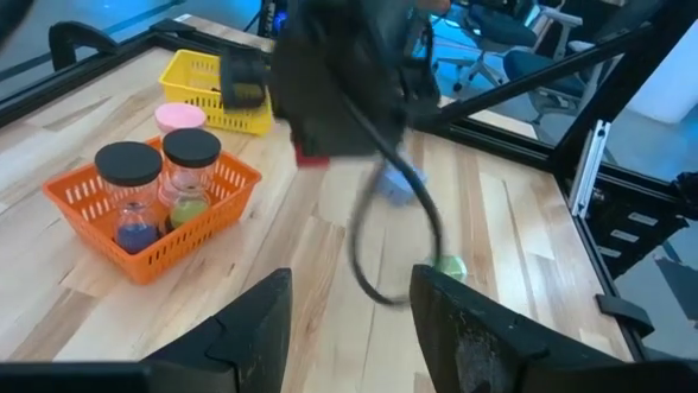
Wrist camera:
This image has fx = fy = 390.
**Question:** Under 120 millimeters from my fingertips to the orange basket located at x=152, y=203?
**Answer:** No.

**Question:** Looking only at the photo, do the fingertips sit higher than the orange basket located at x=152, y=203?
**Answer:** No.

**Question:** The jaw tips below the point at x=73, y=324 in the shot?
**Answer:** No.

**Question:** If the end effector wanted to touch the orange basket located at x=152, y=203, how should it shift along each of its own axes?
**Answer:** 146 millimeters left, 39 millimeters down and 197 millimeters forward.

